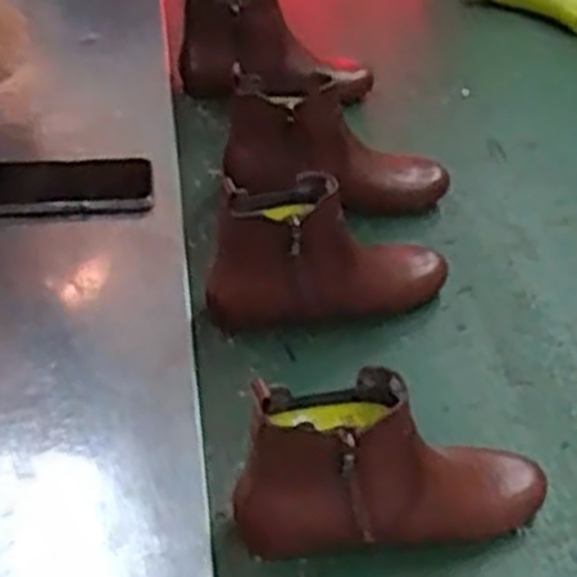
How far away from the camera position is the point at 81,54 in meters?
1.211

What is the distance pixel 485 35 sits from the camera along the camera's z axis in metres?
1.400

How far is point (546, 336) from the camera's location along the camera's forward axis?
91.3 cm

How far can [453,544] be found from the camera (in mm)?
721

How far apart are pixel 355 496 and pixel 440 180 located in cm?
46.1

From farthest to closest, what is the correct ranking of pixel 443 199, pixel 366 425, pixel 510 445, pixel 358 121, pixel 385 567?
pixel 358 121, pixel 443 199, pixel 510 445, pixel 385 567, pixel 366 425

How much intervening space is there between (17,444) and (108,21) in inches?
27.88

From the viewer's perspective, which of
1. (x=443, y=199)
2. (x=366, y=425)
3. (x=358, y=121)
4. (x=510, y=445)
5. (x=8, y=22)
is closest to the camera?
(x=366, y=425)

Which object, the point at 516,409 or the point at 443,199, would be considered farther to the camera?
the point at 443,199

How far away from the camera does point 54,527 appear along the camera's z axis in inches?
26.20

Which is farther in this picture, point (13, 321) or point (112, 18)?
point (112, 18)

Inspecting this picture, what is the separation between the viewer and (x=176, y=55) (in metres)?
1.205

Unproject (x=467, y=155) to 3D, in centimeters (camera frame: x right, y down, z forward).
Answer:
(20.5, -15.2, 113.2)

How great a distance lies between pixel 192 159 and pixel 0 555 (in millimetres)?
535

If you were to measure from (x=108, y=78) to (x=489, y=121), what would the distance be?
0.466 meters

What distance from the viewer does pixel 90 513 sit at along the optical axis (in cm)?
67.5

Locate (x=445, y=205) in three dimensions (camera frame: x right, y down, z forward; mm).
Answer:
(168, -88, 1054)

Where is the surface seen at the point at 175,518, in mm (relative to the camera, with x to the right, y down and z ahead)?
(-79, 160, 682)

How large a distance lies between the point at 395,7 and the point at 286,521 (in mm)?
1032

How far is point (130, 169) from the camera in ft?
3.245

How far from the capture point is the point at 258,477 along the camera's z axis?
647mm

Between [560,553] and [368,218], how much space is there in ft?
1.369

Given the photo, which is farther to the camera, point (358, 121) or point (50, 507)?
point (358, 121)
